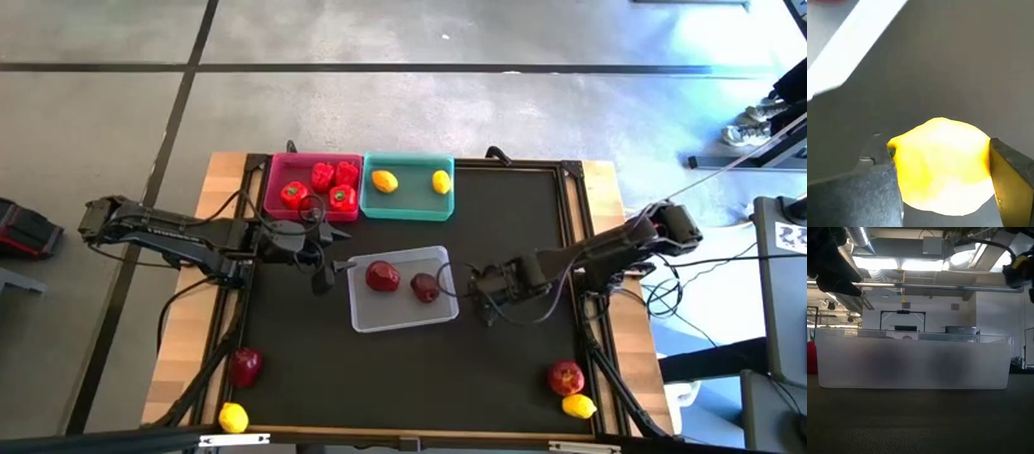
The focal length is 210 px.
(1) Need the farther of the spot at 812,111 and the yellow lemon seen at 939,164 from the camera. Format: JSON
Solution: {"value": "spot at 812,111"}
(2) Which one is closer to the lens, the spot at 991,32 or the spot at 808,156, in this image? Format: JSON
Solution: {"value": "spot at 991,32"}
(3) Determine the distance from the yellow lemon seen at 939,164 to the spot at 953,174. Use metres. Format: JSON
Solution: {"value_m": 0.008}
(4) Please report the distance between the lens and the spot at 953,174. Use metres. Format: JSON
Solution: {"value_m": 0.091}
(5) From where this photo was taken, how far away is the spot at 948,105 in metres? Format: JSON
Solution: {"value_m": 0.190}
